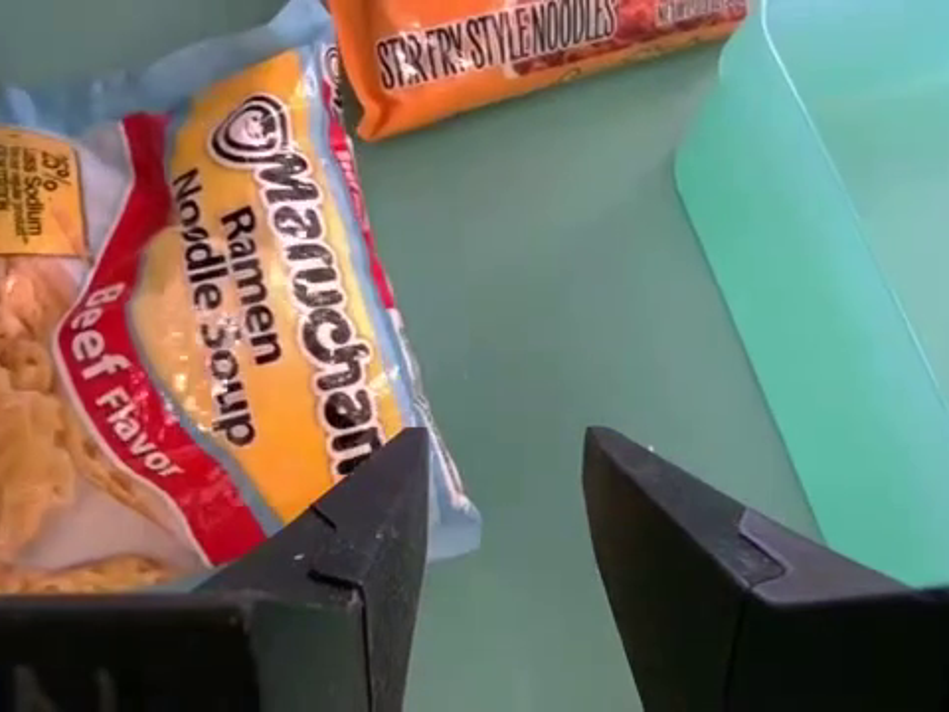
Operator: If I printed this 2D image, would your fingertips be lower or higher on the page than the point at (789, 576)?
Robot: higher
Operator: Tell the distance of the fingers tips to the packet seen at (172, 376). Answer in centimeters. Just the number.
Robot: 8
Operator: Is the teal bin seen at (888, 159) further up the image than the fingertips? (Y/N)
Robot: Y
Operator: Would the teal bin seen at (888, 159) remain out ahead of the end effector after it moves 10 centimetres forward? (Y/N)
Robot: Y
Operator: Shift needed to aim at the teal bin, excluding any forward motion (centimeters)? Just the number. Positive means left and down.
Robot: (-14, -4)
